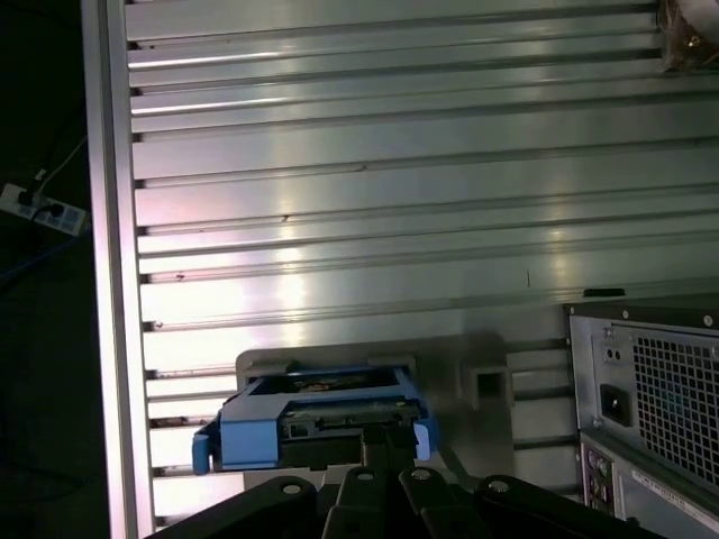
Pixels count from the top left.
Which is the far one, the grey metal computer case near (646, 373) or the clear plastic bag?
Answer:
clear plastic bag
